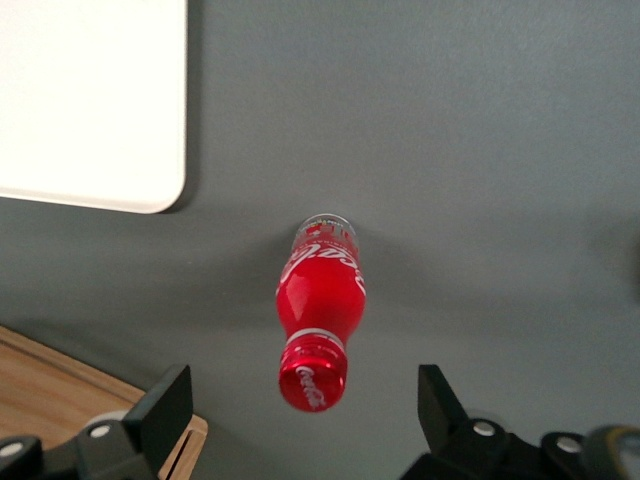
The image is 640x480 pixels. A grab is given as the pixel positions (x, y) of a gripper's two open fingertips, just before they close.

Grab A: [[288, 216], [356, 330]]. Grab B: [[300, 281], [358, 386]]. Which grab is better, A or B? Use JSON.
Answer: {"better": "B", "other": "finger_hits_object"}

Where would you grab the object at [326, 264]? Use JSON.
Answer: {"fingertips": [[256, 357], [369, 312]]}

